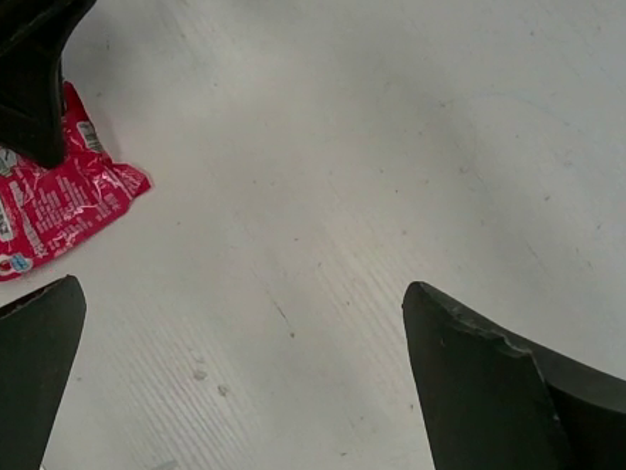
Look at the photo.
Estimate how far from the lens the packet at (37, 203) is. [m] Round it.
The camera is 0.31 meters from the packet at (37, 203).

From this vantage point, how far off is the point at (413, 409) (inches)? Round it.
It's 12 inches away.

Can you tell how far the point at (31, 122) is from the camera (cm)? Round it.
It's roughly 26 centimeters from the lens.

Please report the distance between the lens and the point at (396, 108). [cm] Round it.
Estimated at 32 centimeters.

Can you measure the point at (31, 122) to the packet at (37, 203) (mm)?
Around 63 millimeters, point to point.

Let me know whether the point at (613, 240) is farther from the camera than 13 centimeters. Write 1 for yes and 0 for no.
1

